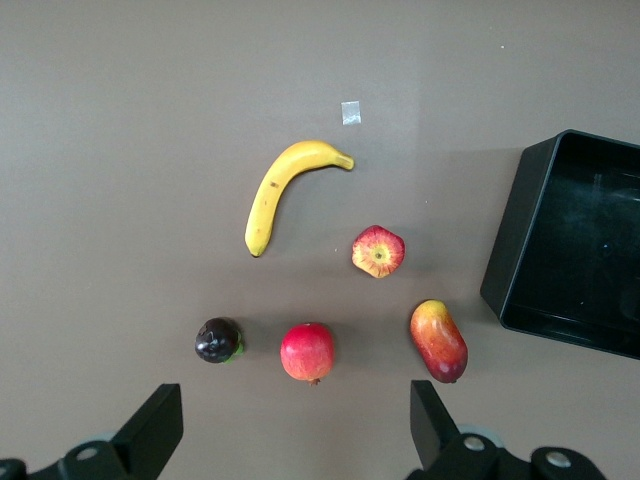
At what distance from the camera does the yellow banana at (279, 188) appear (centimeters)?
51.2
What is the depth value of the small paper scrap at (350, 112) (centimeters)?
52.7
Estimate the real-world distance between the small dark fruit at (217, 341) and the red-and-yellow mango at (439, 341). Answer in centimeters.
30.2
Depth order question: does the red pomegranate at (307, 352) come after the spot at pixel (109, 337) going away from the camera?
no
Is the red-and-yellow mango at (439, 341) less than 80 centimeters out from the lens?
yes
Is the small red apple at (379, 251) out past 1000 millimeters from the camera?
no
